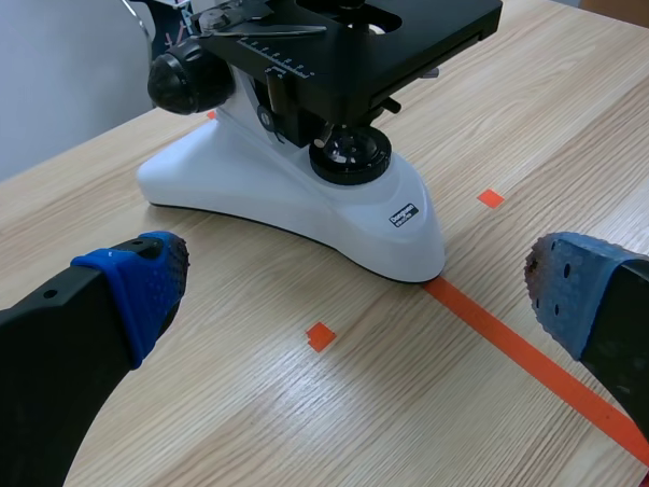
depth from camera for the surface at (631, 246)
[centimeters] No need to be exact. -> 36 centimeters
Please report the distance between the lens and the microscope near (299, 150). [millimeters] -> 349 millimeters
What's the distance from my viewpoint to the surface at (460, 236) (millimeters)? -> 380 millimeters
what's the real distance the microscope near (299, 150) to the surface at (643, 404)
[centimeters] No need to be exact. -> 30 centimeters
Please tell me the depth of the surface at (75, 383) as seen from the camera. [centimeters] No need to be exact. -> 8 centimeters
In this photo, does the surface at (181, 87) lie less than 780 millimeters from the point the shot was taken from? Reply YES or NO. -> YES
